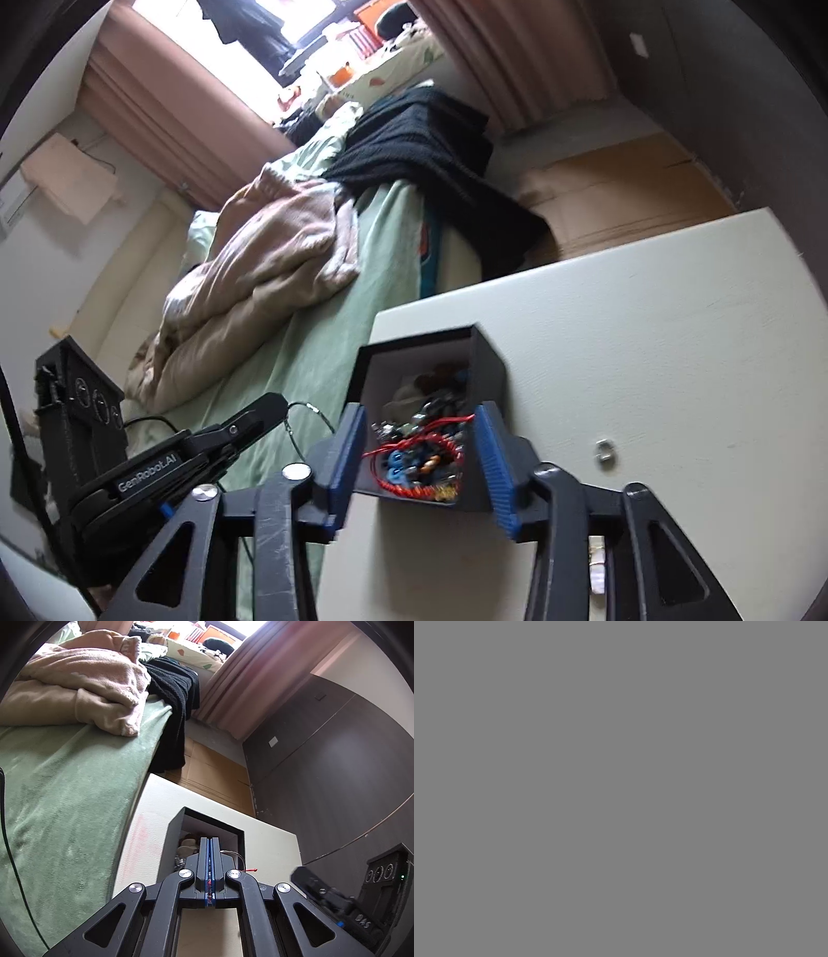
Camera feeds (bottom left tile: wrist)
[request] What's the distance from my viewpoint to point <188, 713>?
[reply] The camera sees point <188, 713> at a depth of 964 millimetres.
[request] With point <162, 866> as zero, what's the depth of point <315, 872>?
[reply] Point <315, 872> is farther from the camera than point <162, 866> by 396 millimetres.
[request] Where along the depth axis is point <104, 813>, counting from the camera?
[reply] In this image, the depth of point <104, 813> is roughly 190 millimetres.
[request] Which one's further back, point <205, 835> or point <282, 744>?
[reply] Of point <205, 835> and point <282, 744>, the one farther from the camera is point <282, 744>.
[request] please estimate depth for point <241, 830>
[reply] From the viewpoint of this photo, point <241, 830> is 232 millimetres away.
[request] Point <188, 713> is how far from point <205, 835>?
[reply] The vector from point <205, 835> to point <188, 713> has a length of 976 millimetres.
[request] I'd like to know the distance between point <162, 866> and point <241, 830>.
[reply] Taking depth into account, point <162, 866> and point <241, 830> are 124 millimetres apart.
